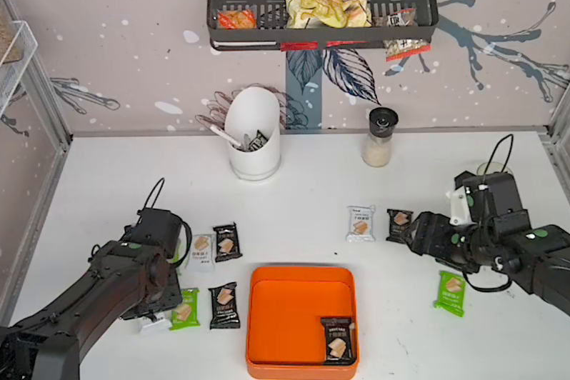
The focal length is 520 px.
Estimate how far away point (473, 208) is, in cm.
69.7
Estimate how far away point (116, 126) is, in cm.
125.8
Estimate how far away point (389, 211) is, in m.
1.07
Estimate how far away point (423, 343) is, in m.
0.90
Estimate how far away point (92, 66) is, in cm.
113.4
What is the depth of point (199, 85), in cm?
119.2
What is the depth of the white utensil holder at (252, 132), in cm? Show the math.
Endpoints: (252, 86), (252, 179)
Real size: about 19.6 cm
Apparent size = 179 - 86 = 93 px
Distance = focal length * real size / apparent size = 520 * 19.6 / 93 = 109.6 cm
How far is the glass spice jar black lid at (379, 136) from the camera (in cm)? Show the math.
Endpoints: (374, 166), (384, 106)
Real size: about 13.6 cm
Apparent size = sqrt((384 - 374)^2 + (166 - 106)^2) = 61 px
Distance = focal length * real size / apparent size = 520 * 13.6 / 61 = 115.9 cm
